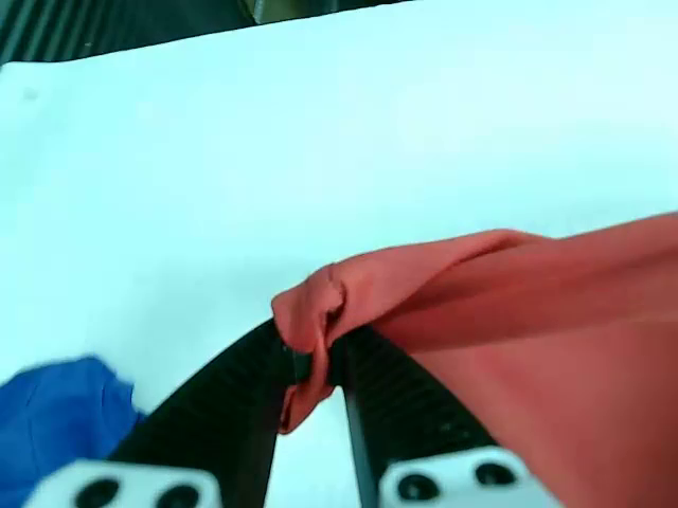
Which one is more in the foreground, the blue cloth at pixel (53, 419) or the spot at pixel (309, 59)?
(A) the spot at pixel (309, 59)
(B) the blue cloth at pixel (53, 419)
B
How far from the blue cloth at pixel (53, 419) is the spot at pixel (157, 304)?
(A) 9.3cm
(B) 5.7cm
A
Work out how far the spot at pixel (90, 375) is from the spot at pixel (451, 167).
(A) 86.5cm
(B) 48.2cm
(C) 26.8cm
C
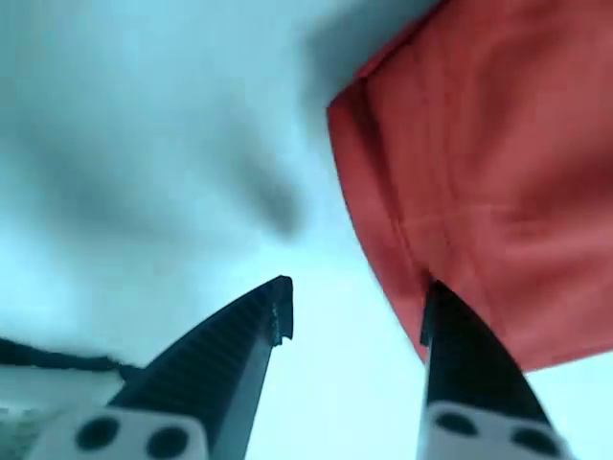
Which one is more in the foreground, the spot at pixel (24, 236) or the spot at pixel (313, 40)?
(A) the spot at pixel (313, 40)
(B) the spot at pixel (24, 236)
A
How far from the spot at pixel (417, 120) is the red shirt at pixel (479, 192)?
2.8cm
Work out how far the spot at pixel (313, 40) is from the spot at pixel (34, 245).
(A) 10.9cm
(B) 21.1cm
A
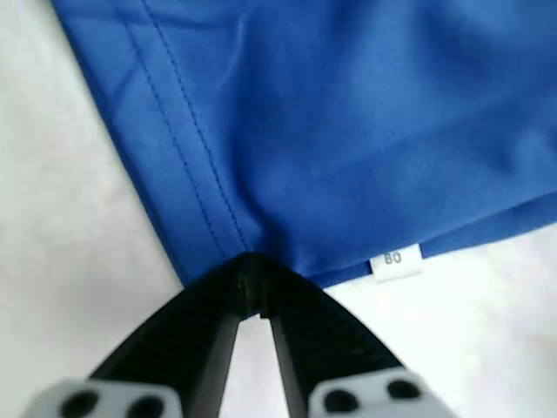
How far from the spot at pixel (77, 326) is the small white tag at pixel (393, 259)?
(A) 10.6cm
(B) 105.1cm
(C) 22.8cm
(D) 48.9cm
A
Work out how far the spot at pixel (498, 118) is from the spot at pixel (385, 389).
(A) 7.9cm
(B) 16.7cm
A
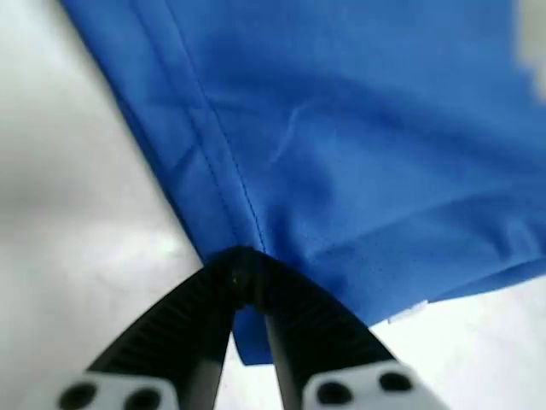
How far from the spot at pixel (413, 308) is the spot at pixel (301, 342)?
(A) 8.0cm
(B) 4.1cm
A
Work out how far the spot at pixel (92, 34) is from the spot at pixel (336, 266).
(A) 10.1cm
(B) 5.2cm
A
